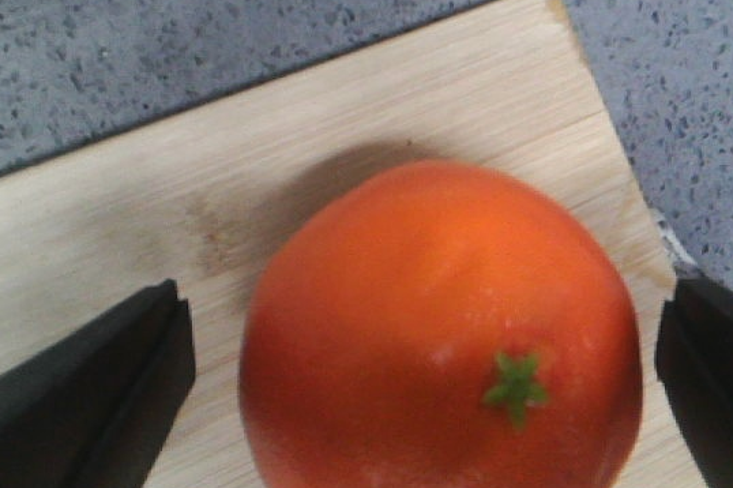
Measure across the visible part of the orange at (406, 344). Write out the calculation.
Physical span ≈ 6.5 cm
Opposite edges: (244, 344), (638, 344)
Span in the image = 638 − 244 = 394 px
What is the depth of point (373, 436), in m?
0.095
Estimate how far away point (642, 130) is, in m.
0.183
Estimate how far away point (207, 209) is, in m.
0.143
